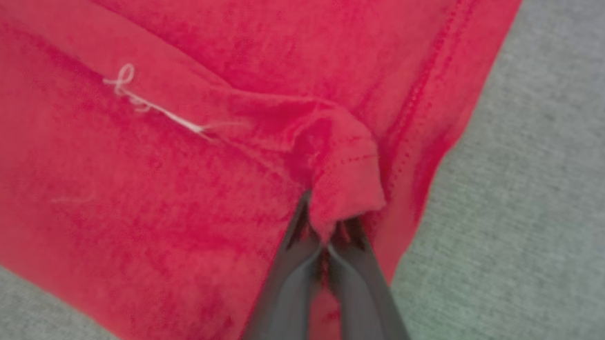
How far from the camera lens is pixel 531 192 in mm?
96

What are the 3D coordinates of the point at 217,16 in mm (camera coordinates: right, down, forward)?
(-27, -48, 108)

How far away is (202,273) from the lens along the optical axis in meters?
0.100

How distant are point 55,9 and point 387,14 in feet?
0.336

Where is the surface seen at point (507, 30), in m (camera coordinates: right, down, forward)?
(0.063, -0.043, 0.101)

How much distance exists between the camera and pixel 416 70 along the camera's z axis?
0.101 meters

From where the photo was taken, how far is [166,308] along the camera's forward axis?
0.327ft

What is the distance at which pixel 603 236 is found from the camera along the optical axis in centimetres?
9.4

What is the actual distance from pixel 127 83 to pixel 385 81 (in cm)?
7.6

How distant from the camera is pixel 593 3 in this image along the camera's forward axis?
0.102 m

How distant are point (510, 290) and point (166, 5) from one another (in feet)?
0.447

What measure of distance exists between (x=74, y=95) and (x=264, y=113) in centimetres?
6.2

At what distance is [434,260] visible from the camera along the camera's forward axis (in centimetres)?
9.6

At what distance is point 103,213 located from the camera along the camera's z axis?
104mm

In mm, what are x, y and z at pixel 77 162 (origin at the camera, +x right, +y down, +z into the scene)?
(-69, -2, 106)

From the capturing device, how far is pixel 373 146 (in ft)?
0.304

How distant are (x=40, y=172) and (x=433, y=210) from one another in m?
0.120

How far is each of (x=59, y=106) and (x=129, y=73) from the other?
0.027 metres
